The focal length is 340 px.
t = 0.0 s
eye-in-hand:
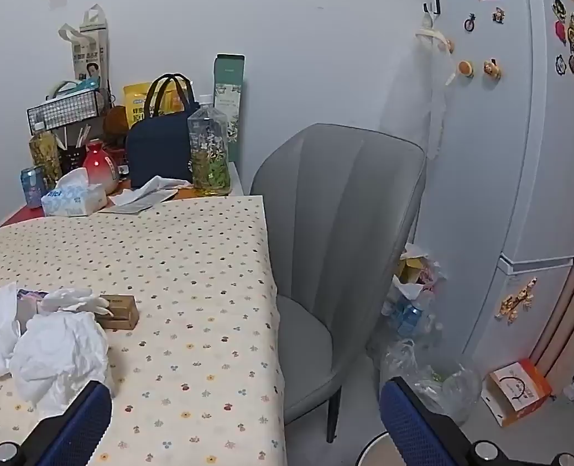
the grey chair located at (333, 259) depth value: 79.4 centimeters
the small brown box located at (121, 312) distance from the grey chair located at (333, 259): 54.4 centimeters
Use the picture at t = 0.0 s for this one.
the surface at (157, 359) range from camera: 30.8 centimeters
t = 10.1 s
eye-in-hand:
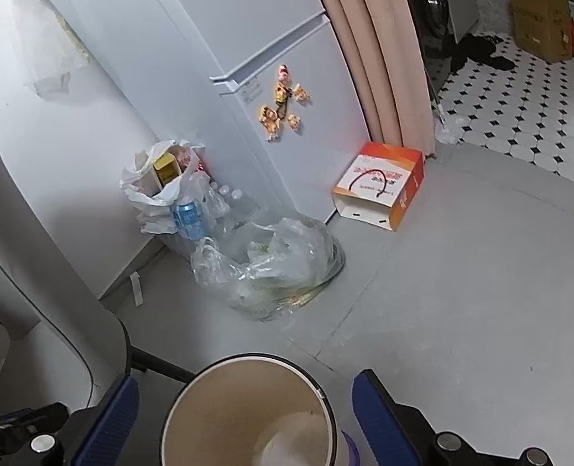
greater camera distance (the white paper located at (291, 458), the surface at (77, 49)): the surface at (77, 49)
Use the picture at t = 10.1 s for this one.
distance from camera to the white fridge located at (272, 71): 75.6 centimeters
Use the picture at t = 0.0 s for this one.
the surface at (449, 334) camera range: 113.3 centimeters
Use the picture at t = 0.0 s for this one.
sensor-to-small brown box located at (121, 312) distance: 33.5 centimeters
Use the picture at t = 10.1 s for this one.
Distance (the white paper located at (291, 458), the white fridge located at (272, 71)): 81.8 centimeters
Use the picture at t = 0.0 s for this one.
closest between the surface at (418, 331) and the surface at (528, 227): the surface at (528, 227)
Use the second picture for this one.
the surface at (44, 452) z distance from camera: 5.4 centimeters
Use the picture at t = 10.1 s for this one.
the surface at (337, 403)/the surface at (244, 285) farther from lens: the surface at (244, 285)
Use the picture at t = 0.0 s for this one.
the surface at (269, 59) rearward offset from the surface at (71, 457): 98.3 centimeters
